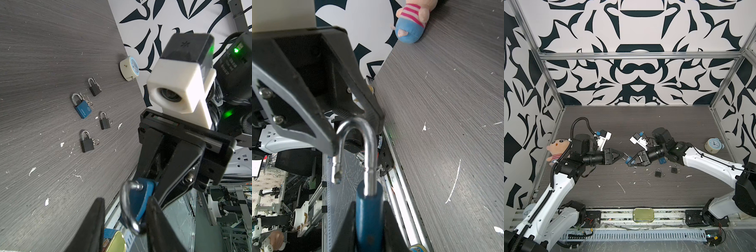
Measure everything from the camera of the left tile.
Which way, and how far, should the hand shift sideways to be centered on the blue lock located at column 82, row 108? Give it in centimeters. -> Left by 10.2 centimeters.
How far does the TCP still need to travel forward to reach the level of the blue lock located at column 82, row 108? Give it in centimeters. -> 29.7 centimeters.
